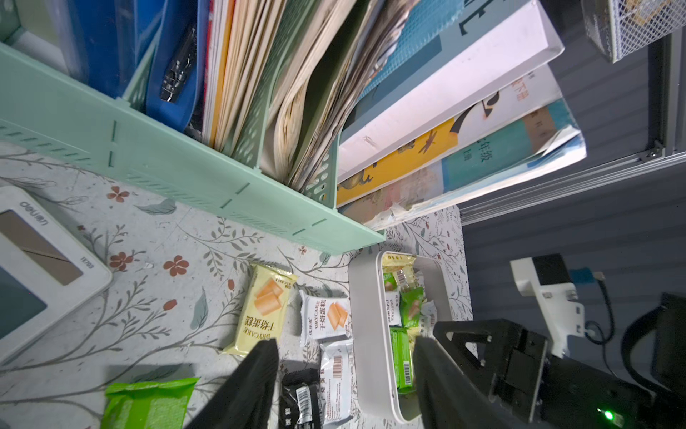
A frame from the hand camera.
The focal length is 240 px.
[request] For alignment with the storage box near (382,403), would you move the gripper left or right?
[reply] right
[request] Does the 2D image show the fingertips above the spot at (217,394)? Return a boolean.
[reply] true
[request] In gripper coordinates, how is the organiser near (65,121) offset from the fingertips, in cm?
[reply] left by 16.2cm, up by 7.0cm and forward by 8.6cm
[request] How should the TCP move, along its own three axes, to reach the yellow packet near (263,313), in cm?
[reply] left by 7.5cm, down by 9.5cm and forward by 10.2cm
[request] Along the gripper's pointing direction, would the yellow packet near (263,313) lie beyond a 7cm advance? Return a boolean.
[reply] true
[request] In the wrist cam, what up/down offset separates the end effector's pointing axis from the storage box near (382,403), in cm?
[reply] down by 21.5cm
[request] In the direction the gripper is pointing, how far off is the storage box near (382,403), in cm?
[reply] 9.1cm
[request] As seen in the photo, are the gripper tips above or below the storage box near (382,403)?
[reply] above
